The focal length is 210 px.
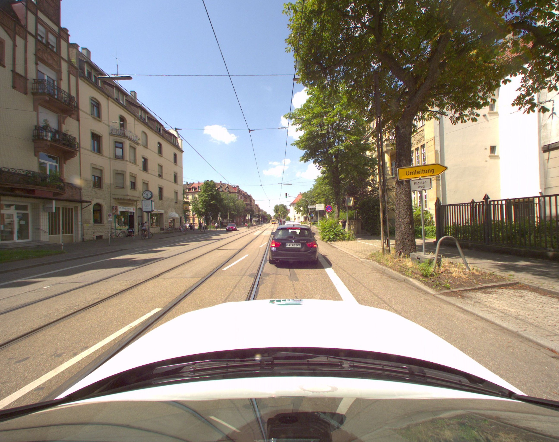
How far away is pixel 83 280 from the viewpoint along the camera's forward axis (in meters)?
5.99

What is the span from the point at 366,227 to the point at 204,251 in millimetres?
13658

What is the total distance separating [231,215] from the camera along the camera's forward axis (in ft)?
249

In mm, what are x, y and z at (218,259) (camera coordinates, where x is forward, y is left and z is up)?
(8580, 2672, -1629)

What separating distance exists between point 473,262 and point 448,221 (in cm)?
442

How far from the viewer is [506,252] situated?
7590 mm

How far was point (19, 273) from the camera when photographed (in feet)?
24.3

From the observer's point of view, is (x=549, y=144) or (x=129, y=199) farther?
(x=129, y=199)

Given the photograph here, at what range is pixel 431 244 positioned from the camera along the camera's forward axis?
1117 centimetres

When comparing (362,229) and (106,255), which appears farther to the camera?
(362,229)

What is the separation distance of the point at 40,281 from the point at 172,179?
33.6 meters

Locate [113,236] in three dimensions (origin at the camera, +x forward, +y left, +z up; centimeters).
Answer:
(1910, 1552, -151)

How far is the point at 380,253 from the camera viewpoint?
7.74 meters

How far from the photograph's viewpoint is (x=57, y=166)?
1722 centimetres

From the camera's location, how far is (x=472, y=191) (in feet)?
61.1

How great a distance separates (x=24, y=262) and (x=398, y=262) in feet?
51.4

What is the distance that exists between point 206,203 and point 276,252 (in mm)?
53131

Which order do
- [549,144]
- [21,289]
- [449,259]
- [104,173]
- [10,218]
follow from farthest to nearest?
1. [104,173]
2. [10,218]
3. [549,144]
4. [449,259]
5. [21,289]

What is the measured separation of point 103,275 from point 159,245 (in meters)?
12.4

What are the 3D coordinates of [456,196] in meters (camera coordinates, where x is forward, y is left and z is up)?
(18.58, -15.40, 2.05)

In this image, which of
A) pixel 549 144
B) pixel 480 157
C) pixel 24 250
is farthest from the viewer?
pixel 480 157

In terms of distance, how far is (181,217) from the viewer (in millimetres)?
39127

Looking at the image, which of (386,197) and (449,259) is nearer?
(449,259)
